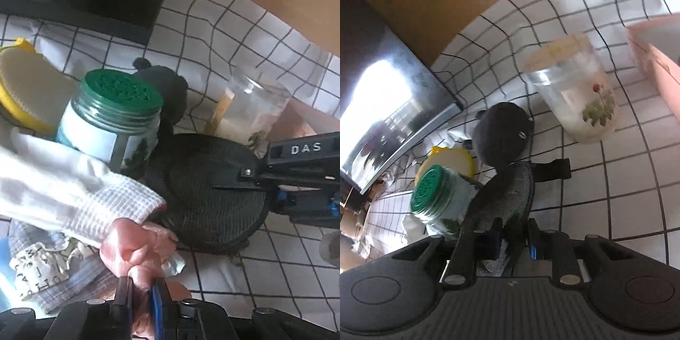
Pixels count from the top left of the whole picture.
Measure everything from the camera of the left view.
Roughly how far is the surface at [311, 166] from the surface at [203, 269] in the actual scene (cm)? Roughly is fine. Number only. 12
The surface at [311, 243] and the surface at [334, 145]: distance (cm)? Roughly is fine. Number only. 19
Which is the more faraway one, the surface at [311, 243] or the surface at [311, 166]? surface at [311, 243]
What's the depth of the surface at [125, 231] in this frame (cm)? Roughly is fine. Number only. 16
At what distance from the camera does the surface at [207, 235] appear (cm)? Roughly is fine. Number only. 25
